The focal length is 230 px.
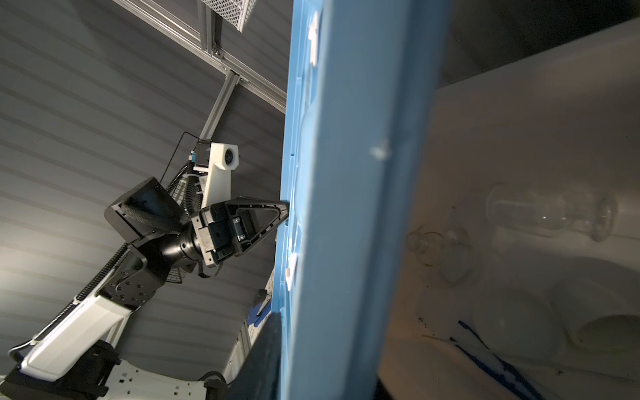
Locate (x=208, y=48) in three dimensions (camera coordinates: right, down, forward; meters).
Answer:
(-0.328, -0.417, 0.639)

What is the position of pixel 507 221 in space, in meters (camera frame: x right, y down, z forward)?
(0.209, 0.023, 0.269)

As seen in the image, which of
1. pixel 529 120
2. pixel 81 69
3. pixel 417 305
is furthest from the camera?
pixel 81 69

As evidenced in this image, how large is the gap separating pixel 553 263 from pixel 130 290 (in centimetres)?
48.4

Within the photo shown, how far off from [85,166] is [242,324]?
0.67 metres

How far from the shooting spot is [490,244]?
0.28 meters

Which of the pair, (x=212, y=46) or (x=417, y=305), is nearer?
(x=417, y=305)

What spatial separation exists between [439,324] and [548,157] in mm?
207

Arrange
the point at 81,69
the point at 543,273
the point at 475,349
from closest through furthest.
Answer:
the point at 543,273
the point at 475,349
the point at 81,69

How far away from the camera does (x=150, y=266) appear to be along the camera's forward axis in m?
0.29

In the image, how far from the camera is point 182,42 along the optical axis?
25.05 inches

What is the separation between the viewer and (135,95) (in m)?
0.61

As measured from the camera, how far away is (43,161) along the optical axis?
53.8 cm

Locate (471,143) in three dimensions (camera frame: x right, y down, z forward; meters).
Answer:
(0.153, -0.054, 0.240)

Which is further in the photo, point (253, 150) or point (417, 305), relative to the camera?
point (253, 150)

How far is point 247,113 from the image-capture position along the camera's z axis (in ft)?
2.45

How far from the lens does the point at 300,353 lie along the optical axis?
0.164 feet

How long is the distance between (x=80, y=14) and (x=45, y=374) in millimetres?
752

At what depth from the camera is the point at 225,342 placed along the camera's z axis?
811 mm

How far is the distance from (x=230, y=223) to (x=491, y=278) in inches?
12.14

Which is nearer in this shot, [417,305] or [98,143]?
[417,305]

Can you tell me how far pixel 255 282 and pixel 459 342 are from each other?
0.70 metres

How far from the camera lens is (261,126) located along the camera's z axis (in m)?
0.77
